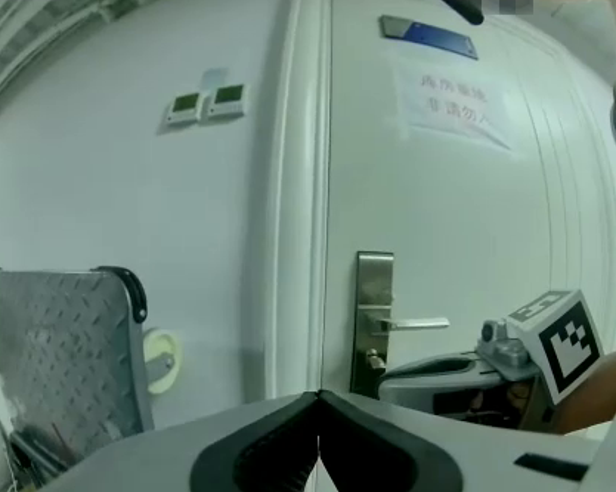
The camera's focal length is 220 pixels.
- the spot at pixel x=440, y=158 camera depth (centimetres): 43.9
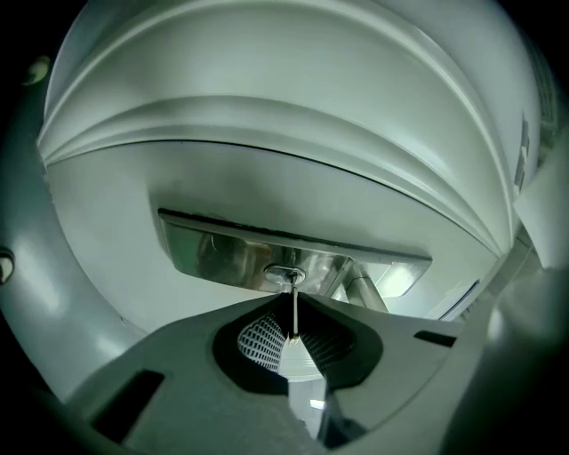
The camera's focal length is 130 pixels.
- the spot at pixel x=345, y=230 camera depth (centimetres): 10.7
